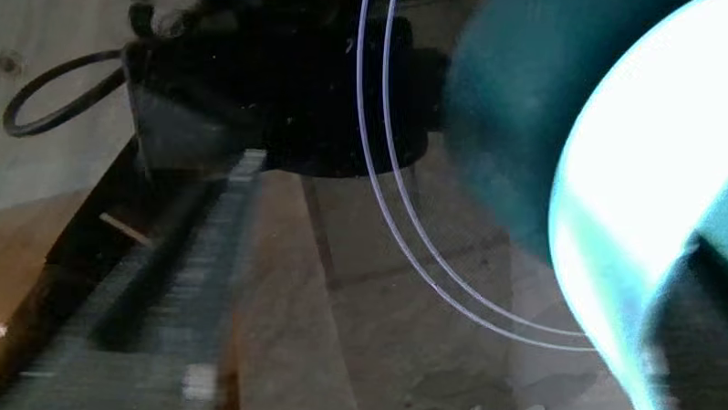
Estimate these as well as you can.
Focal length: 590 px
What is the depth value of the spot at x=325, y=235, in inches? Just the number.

5.7

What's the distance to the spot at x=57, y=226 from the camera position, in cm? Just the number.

12.8

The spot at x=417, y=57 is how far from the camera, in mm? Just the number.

130

